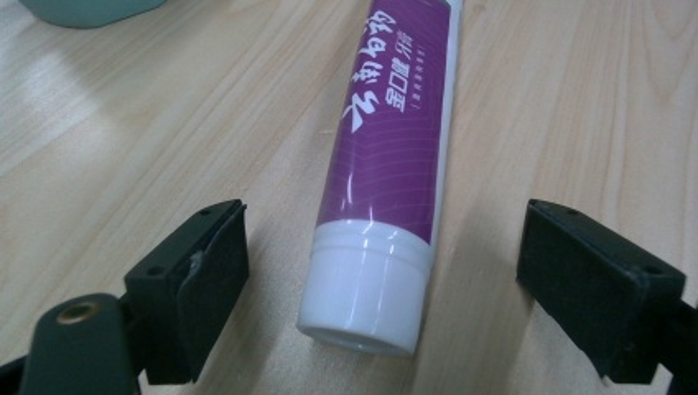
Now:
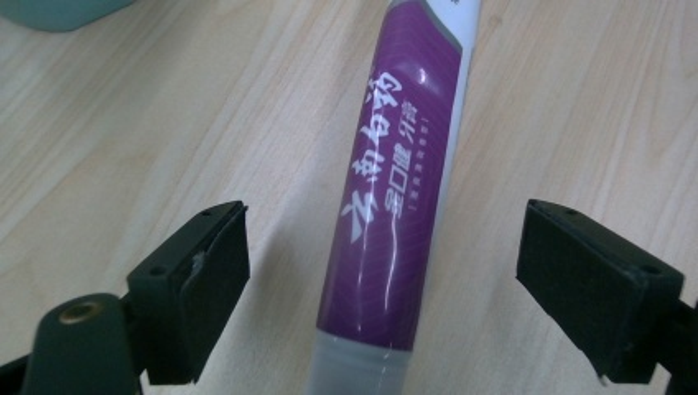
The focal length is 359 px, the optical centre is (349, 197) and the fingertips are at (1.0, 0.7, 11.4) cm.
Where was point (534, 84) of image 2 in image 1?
[525, 49]
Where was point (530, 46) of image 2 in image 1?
[515, 24]
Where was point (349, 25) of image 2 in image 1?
[347, 15]
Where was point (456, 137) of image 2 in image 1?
[455, 65]
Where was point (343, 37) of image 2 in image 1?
[341, 22]
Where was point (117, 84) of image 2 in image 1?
[131, 62]
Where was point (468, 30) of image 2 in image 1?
out of view
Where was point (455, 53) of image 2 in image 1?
[444, 6]
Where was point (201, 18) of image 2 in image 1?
[214, 15]
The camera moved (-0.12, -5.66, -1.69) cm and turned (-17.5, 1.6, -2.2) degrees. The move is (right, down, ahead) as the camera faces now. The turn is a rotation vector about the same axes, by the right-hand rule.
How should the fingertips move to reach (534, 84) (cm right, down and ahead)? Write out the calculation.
Match in image 1: (525, 49)
Lens distortion: small
Without the rotation = (525, 49) rotated by (17.5, -1.6, 2.2) degrees = (555, -91)
Parallax in y = -91 - 84 = -175 px
Pixels from centre = -91 - 197 = -288 px
Depth = (focal length × move down - pixels from centre × move ahead) / parallax = (359 × (-5.66) - (-288) × (-1.69)) / (-175) = (-2031.94 - 486.72) / (-175) = -2518.66 / (-175) = 14.4 cm
Right of the camera = (x - centre x) × depth / focal length = (534 - 349) × 14.4 / 359 = 7.4 cm
Down from the camera = (y - centre y) × depth / focal length = (84 - 197) × 14.4 / 359 = -4.5 cm
Offset = (right, down, depth) - fingertips = (7.4, -4.5, 14.4) - (1.0, 0.7, 11.4) = (6.4, -5.2, 3.0) cm
If I closed now, would that point be between the fingertips? no
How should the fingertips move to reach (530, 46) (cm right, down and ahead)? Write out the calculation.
Match in image 1: (515, 24)
Lens distortion: small
Without the rotation = (515, 24) rotated by (17.5, -1.6, 2.2) degrees = (550, -127)
Parallax in y = -127 - 46 = -173 px
Pixels from centre = -127 - 197 = -324 px
Depth = (focal length × move down - pixels from centre × move ahead) / parallax = (359 × (-5.66) - (-324) × (-1.69)) / (-173) = (-2031.94 - 547.56) / (-173) = -2579.5 / (-173) = 14.9 cm
Right of the camera = (x - centre x) × depth / focal length = (530 - 349) × 14.9 / 359 = 7.5 cm
Down from the camera = (y - centre y) × depth / focal length = (46 - 197) × 14.9 / 359 = -6.3 cm
Offset = (right, down, depth) - fingertips = (7.5, -6.3, 14.9) - (1.0, 0.7, 11.4) = (6.5, -7.0, 3.5) cm
If I closed now, would that point be between the fingertips? no
